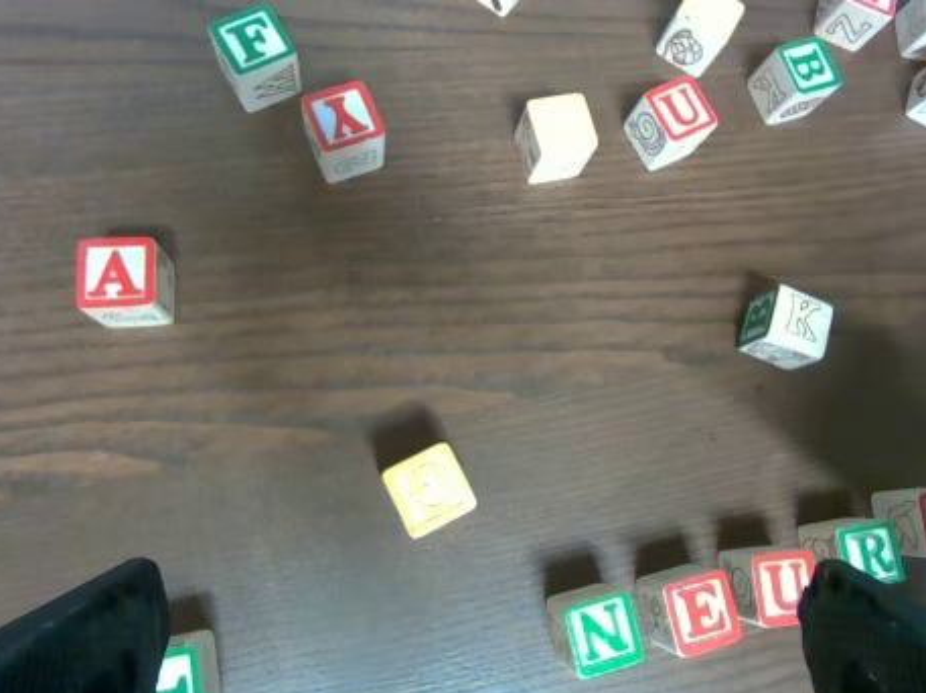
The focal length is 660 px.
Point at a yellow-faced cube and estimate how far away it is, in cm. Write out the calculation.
Location: (430, 493)
Edge pixels: (413, 456), (446, 523)
Apparent size = sqrt((446 - 413)^2 + (523 - 456)^2) = 75 px
Real size: about 3.0 cm
Depth = focal length * real size / apparent size = 660 * 3.0 / 75 = 26.4 cm
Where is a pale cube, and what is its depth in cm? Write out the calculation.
Location: (669, 124)
Edge pixels: (652, 90), (688, 153)
Apparent size = sqrt((688 - 652)^2 + (153 - 90)^2) = 73 px
Real size: about 3.6 cm
Depth = focal length * real size / apparent size = 660 * 3.6 / 73 = 32.5 cm
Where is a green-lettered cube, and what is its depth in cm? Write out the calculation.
Location: (256, 51)
Edge pixels: (222, 71), (292, 43)
Apparent size = sqrt((292 - 222)^2 + (71 - 43)^2) = 75 px
Real size: about 3.4 cm
Depth = focal length * real size / apparent size = 660 * 3.4 / 75 = 29.9 cm
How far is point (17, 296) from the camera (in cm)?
28.7
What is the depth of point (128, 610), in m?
0.09
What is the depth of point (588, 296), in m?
0.33
